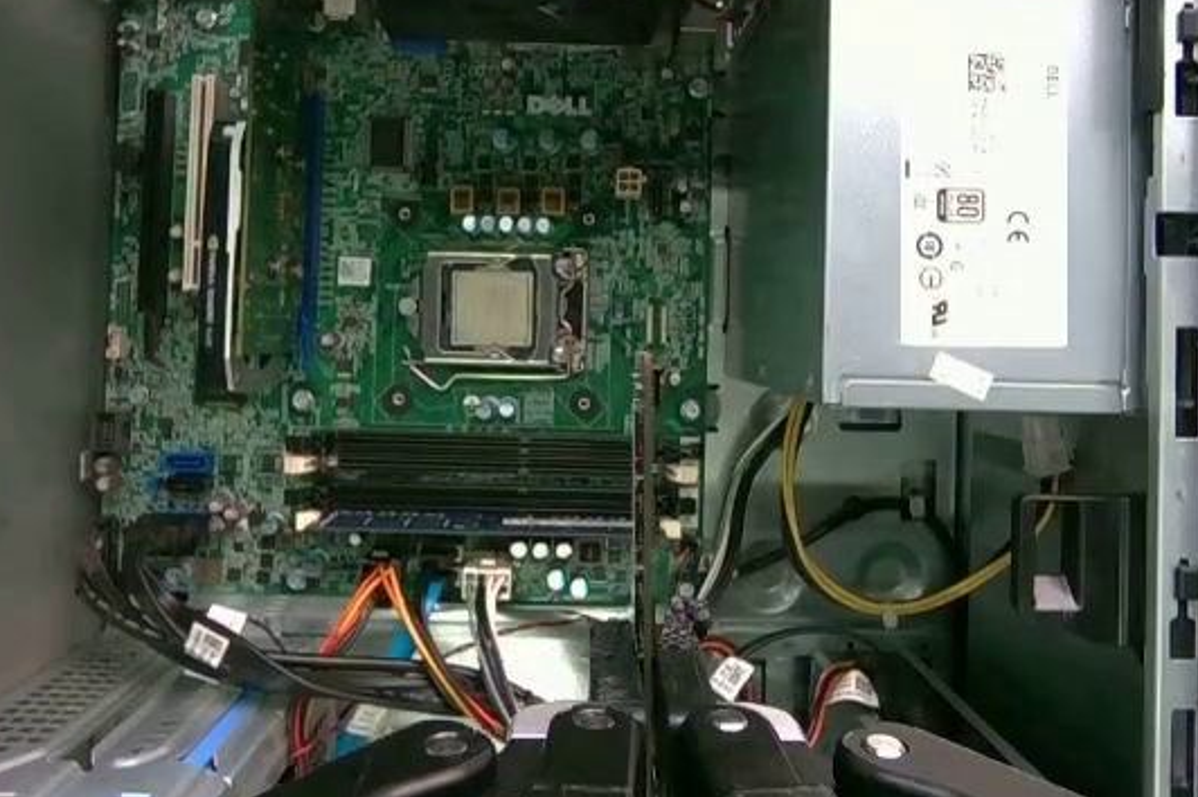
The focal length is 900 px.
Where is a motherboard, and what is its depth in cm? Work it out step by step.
Pixel: (401, 264)
Endpoints: (114, 277), (706, 324)
Size in the image = sqrt((706 - 114)^2 + (324 - 277)^2) = 594 px
True size ≈ 24.1 cm
Distance from the camera = focal length * true size / size in the image = 900 * 24.1 / 594 = 36.5 cm
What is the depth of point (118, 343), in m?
0.353
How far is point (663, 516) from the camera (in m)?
0.344
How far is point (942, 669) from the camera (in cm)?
36.1
